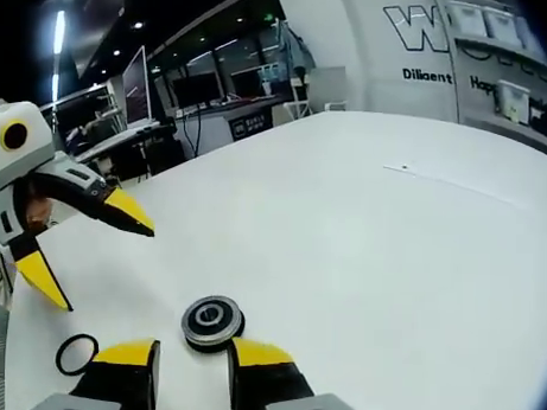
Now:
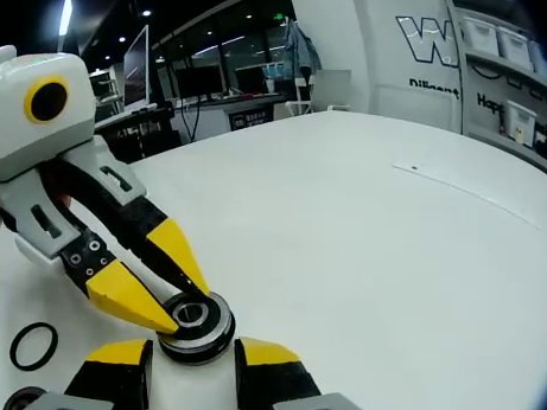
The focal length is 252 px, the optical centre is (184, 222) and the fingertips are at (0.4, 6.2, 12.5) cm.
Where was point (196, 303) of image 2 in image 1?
[214, 307]
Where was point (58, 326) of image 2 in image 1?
[97, 336]
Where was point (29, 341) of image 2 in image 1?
[71, 351]
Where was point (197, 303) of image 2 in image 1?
[214, 307]
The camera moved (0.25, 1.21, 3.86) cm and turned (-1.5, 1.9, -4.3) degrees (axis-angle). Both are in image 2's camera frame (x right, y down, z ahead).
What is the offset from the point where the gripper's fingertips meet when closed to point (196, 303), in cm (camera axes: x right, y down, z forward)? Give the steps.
In image 1: (214, 307)
Lens distortion: small
With the camera's turn undone = (214, 307) rotated by (1.5, -1.9, 4.3) degrees = (199, 301)
Disparity in x = 199 − 196 = 3 px, too small to triangulate
Depth ≈ 13.1 cm
Right of the camera ≈ 0.6 cm
Down from the camera ≈ 4.4 cm
From the fingertips = (right, down, depth) − fingertips = (0.6, 4.4, 13.1) − (0.4, 6.2, 12.5) = (0.2, -1.8, 0.6) cm
Would closing now pinch that exact spot? maybe
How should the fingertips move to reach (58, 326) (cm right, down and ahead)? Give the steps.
In image 1: (97, 336)
Lens distortion: too large to triangulate
Depth ≈ 15.8 cm
Right of the camera ≈ -9.3 cm
Down from the camera ≈ 7.7 cm
From the fingertips = (right, down, depth) − fingertips = (-9.3, 7.7, 15.8) − (0.4, 6.2, 12.5) = (-9.7, 1.5, 3.3) cm
Would closing now pinch that exact spot? no
